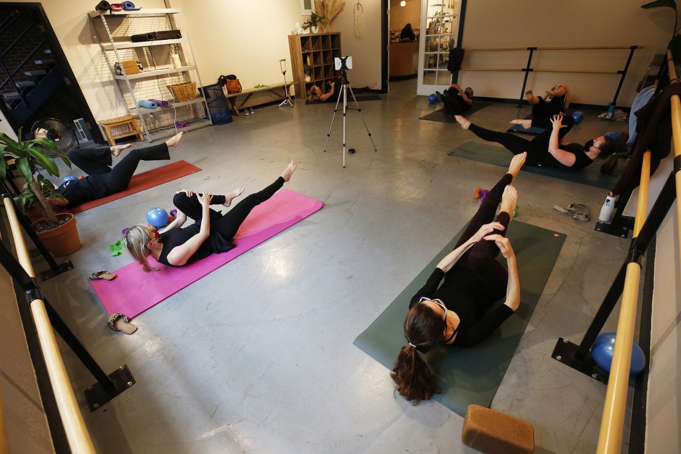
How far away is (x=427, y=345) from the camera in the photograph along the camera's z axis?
1.47 metres

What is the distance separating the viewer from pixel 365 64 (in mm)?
8461

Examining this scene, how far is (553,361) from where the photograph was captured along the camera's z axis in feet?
5.87

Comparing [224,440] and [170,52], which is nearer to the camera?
[224,440]

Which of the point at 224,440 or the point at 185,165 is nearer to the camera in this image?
the point at 224,440

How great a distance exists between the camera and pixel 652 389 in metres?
1.46

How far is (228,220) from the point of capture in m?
2.79

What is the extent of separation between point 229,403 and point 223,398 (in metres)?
0.06

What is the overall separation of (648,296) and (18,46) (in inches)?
348

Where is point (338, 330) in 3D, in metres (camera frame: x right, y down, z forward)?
(-0.01, 0.67, 2.05)

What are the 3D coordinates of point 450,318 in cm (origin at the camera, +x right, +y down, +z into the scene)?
(56, 46, 161)

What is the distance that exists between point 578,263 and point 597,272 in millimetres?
133

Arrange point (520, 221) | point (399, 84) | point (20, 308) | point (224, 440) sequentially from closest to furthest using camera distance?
point (224, 440) → point (20, 308) → point (520, 221) → point (399, 84)

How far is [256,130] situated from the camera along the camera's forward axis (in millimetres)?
6211

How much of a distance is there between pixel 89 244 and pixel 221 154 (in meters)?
2.44

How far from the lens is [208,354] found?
198 centimetres

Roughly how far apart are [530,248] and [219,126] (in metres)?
6.22

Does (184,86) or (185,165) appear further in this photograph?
(184,86)

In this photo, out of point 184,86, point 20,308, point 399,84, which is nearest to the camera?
point 20,308

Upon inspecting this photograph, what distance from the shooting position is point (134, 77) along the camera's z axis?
18.0 ft

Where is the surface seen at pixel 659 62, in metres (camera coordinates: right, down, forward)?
(4.53, -2.33, 4.52)

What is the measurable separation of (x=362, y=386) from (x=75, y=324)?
6.75ft

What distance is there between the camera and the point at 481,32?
6457 millimetres
